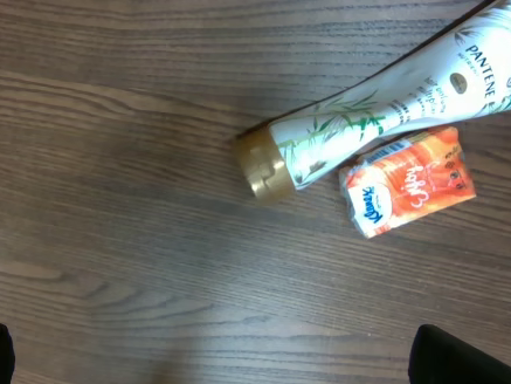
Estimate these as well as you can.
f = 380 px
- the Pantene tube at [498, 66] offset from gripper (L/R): right by 156 mm
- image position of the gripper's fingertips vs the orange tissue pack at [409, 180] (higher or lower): lower
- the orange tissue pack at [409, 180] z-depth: 233 mm
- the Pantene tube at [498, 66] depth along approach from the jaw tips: 142 mm
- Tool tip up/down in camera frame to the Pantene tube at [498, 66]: up
